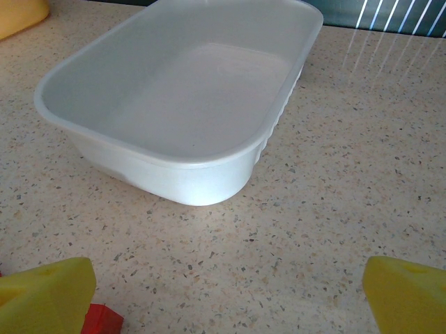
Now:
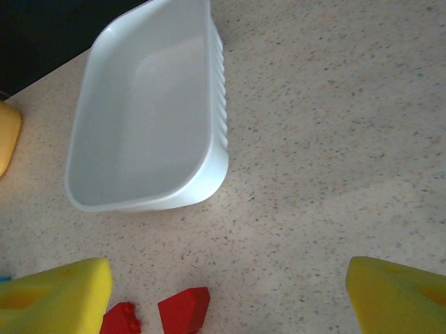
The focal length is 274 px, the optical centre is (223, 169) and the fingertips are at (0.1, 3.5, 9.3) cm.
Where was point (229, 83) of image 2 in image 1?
[286, 112]
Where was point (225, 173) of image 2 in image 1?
[235, 192]
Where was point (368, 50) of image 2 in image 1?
out of view
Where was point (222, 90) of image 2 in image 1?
[280, 111]
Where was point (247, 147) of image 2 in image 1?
[273, 181]
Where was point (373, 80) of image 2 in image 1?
[445, 197]
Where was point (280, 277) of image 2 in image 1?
out of view
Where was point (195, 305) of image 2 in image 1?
out of view
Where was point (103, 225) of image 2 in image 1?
[47, 160]
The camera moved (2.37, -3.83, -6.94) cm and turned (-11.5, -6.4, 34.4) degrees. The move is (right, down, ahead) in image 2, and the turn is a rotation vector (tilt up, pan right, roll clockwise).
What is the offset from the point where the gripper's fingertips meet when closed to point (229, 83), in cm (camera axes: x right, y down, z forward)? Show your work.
Match in image 1: (286, 112)
Lens distortion: small
Corrected for the turn = (286, 112) rotated by (11.5, 6.4, -34.4) degrees = (258, 14)
Parallax in y = 14 - 83 = -69 px
Pixels from centre = 14 - 169 = -155 px
Depth = (focal length · move down - pixels from centre · move ahead) / parallax = (274 · (-3.83) - (-155) · (-6.94)) / (-69) = (-1049.42 - 1075.7) / (-69) = -2125.12 / (-69) = 30.8 cm
Right of the camera = (x - centre x) · depth / focal length = (229 - 223) · 30.8 / 274 = 0.7 cm
Down from the camera = (y - centre y) · depth / focal length = (83 - 169) · 30.8 / 274 = -9.7 cm
From the fingertips = (right, down, depth) - fingertips = (0.7, -9.7, 30.8) - (0.1, 3.5, 9.3) = (0.6, -13.2, 21.5) cm
Between the fingers? no
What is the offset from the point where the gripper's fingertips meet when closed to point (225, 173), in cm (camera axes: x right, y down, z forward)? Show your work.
Match in image 1: (235, 192)
Lens distortion: small
Corrected for the turn = (235, 192) rotated by (11.5, 6.4, -34.4) degrees = (259, 120)
Parallax in y = 120 - 173 = -53 px
Pixels from centre = 120 - 169 = -49 px
Depth = (focal length · move down - pixels from centre · move ahead) / parallax = (274 · (-3.83) - (-49) · (-6.94)) / (-53) = (-1049.42 - 340.06) / (-53) = -1389.48 / (-53) = 26.2 cm
Right of the camera = (x - centre x) · depth / focal length = (225 - 223) · 26.2 / 274 = 0.2 cm
Down from the camera = (y - centre y) · depth / focal length = (173 - 169) · 26.2 / 274 = 0.4 cm
From the fingertips = (right, down, depth) - fingertips = (0.2, 0.4, 26.2) - (0.1, 3.5, 9.3) = (0.1, -3.1, 16.9) cm
Between the fingers? no
